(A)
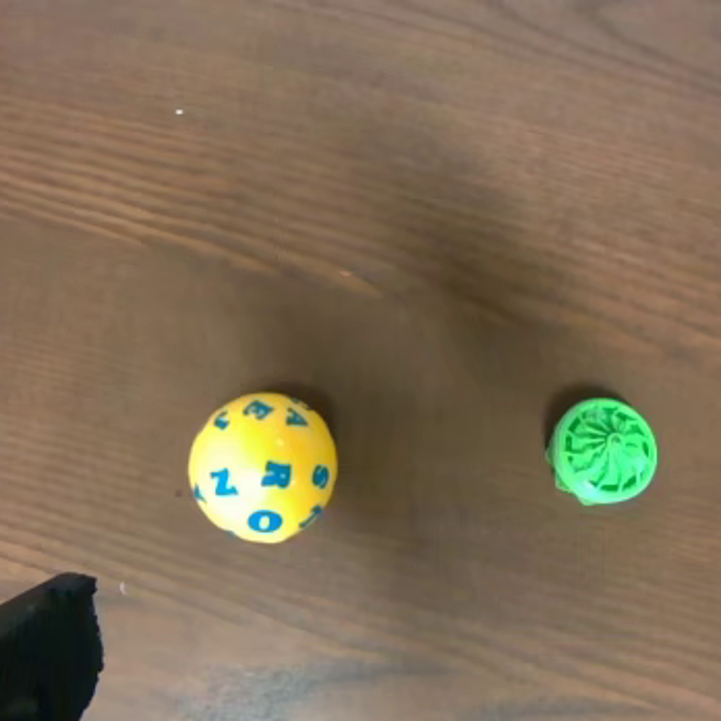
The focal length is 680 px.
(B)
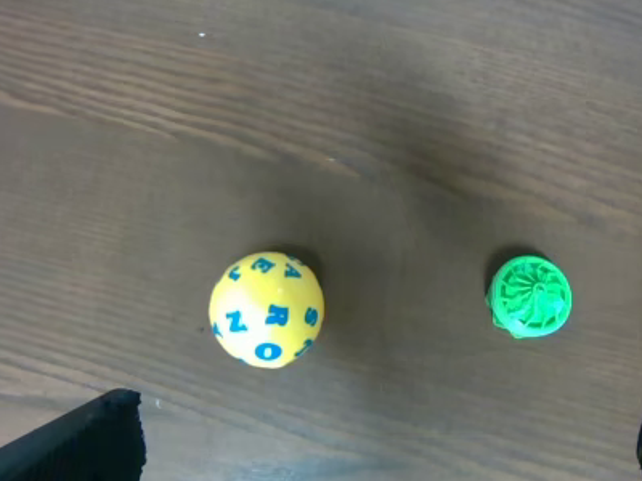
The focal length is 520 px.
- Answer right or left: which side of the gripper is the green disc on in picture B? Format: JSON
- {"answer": "right"}
